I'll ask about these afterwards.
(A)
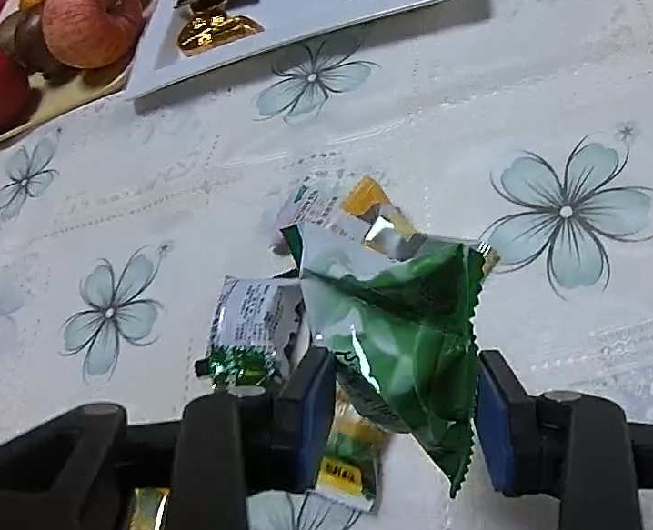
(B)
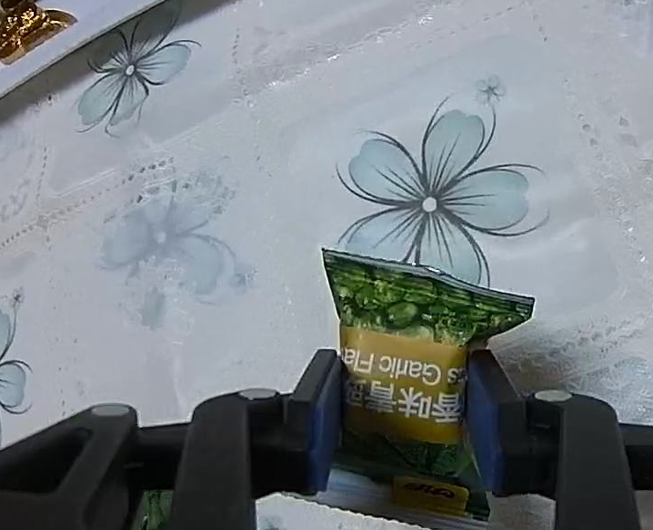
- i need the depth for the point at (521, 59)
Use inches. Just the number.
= 9.7
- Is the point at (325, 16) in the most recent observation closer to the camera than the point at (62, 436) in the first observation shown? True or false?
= false
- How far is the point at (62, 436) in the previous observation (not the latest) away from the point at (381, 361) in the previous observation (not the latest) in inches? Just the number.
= 2.8
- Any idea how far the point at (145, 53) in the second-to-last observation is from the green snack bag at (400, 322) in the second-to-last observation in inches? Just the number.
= 15.5
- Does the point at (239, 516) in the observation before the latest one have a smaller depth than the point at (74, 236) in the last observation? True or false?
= true
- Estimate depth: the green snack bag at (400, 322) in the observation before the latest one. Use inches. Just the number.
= 5.6
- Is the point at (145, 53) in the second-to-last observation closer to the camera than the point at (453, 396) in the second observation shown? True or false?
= false
